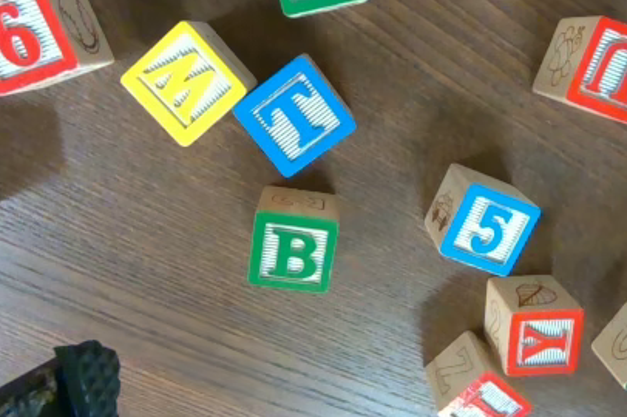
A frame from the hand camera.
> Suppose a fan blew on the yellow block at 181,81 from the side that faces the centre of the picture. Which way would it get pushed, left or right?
left
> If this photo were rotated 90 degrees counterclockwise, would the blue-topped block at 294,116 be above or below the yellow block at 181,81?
above
